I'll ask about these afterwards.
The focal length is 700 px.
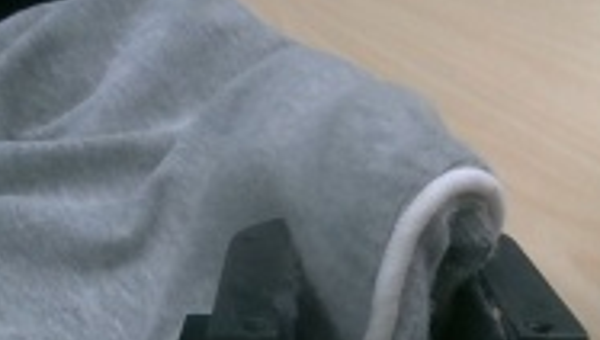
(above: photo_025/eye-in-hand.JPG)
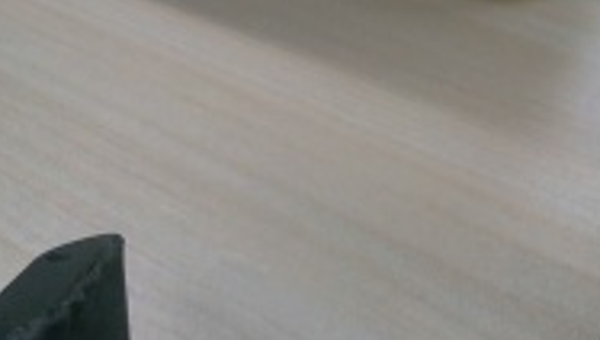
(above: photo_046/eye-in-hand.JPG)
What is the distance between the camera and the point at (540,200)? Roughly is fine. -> 15 centimeters
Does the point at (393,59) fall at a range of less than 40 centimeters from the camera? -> yep
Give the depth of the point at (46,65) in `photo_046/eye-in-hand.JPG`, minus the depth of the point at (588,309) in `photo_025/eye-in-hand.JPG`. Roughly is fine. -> -3 centimeters
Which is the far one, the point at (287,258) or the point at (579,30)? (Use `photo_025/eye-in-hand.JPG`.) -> the point at (579,30)
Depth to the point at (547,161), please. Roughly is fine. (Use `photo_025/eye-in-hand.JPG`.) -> 27 centimeters
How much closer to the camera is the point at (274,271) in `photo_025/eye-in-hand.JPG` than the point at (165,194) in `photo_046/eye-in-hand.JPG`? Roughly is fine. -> 6 centimeters
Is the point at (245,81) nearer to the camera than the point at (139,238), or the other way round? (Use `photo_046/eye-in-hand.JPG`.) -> the point at (139,238)
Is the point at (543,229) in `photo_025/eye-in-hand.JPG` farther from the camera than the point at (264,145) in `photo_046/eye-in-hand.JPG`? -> yep
